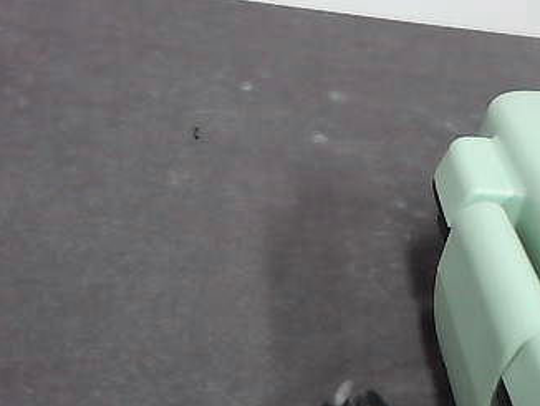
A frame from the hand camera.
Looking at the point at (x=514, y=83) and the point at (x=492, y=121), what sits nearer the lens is the point at (x=492, y=121).
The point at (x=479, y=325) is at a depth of twenty-four centimetres.
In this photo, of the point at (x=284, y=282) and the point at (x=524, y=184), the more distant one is the point at (x=284, y=282).
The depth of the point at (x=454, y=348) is twenty-six centimetres.
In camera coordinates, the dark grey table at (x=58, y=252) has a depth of thirty-five centimetres.
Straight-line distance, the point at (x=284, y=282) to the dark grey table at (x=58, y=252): ten centimetres.
